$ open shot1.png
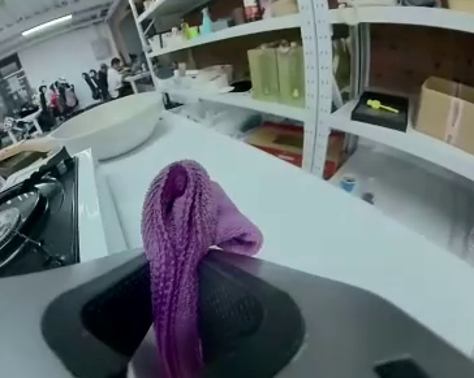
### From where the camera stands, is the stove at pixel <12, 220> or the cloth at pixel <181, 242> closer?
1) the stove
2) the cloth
2) the cloth

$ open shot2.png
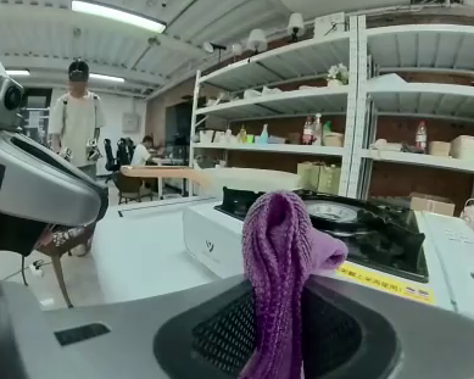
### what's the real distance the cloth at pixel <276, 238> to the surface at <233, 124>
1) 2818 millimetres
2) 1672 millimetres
1) 2818 millimetres

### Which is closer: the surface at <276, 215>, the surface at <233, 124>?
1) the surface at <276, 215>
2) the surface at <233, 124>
1) the surface at <276, 215>

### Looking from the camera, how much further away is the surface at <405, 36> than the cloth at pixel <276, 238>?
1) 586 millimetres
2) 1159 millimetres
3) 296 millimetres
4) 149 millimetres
1) 586 millimetres

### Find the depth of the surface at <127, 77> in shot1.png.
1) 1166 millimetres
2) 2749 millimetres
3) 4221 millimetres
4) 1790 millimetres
2) 2749 millimetres

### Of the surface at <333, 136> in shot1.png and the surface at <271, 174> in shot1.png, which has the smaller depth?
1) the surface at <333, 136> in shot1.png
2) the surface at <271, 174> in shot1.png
2) the surface at <271, 174> in shot1.png

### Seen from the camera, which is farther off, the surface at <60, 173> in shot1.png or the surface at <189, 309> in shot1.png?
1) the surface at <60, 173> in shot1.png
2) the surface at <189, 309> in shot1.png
1) the surface at <60, 173> in shot1.png

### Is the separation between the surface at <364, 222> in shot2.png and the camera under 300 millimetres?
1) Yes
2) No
1) Yes

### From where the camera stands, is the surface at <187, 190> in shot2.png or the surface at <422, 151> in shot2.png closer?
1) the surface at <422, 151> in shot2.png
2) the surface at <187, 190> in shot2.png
1) the surface at <422, 151> in shot2.png

